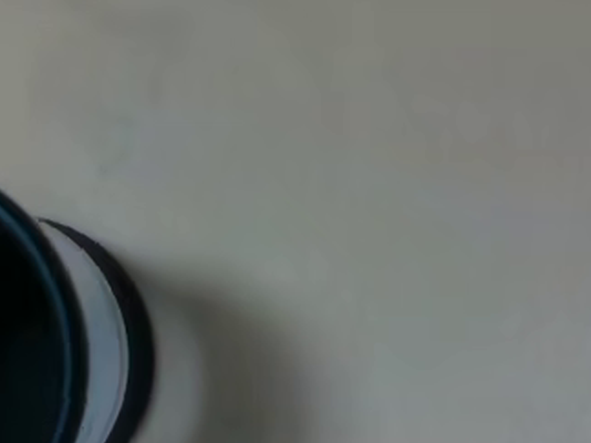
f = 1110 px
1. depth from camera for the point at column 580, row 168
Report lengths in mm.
Close to 309 mm.
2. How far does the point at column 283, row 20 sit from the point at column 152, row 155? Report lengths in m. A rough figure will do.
Estimated: 0.05 m.
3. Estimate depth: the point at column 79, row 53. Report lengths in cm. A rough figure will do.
Close to 32 cm.
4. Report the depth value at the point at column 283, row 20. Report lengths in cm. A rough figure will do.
32 cm.
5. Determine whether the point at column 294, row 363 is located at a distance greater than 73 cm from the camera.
no
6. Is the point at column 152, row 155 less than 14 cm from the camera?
no
